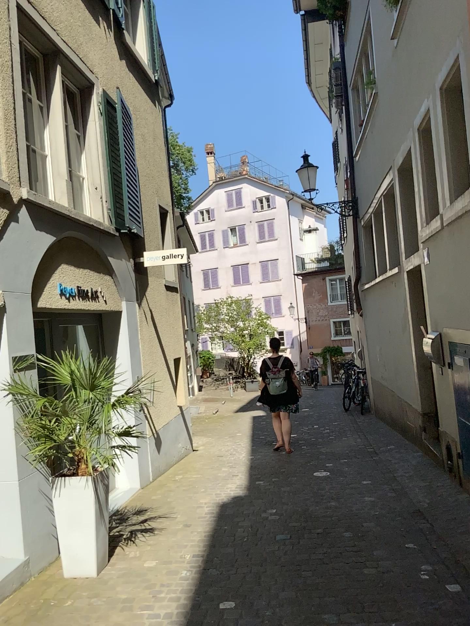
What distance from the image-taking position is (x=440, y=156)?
444 centimetres

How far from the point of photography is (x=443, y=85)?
14.1 ft

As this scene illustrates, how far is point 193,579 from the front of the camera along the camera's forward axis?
3422mm

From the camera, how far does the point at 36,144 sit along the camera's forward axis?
4.38 m

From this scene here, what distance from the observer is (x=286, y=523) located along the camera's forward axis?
436 cm

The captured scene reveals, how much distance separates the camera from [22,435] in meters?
3.78

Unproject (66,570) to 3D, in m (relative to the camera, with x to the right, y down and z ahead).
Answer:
(-1.21, 1.84, 3.70)

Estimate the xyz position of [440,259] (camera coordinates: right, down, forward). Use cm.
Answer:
(183, -47, 466)

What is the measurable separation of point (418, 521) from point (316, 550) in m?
0.98

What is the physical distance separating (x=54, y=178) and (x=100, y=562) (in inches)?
125

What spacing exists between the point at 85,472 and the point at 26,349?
3.33 feet

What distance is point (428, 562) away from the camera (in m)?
3.42

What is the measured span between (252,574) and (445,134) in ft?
12.1

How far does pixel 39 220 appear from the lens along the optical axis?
4.28m

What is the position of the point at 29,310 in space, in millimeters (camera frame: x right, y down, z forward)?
(-1567, -5, 3955)

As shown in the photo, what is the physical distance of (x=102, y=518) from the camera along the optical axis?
148 inches
